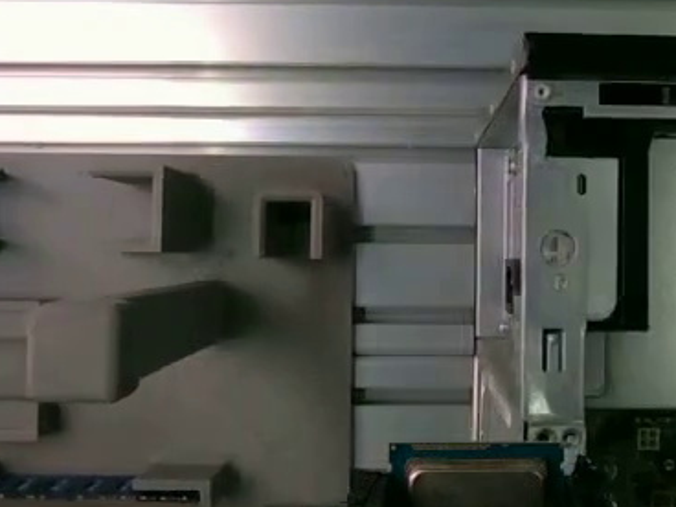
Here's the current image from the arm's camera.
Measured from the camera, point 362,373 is 36 cm away.
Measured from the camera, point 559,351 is 18 cm away.
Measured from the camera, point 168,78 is 37 cm away.
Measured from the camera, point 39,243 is 37 cm away.
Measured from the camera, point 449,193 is 36 cm away.
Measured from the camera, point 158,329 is 27 cm away.
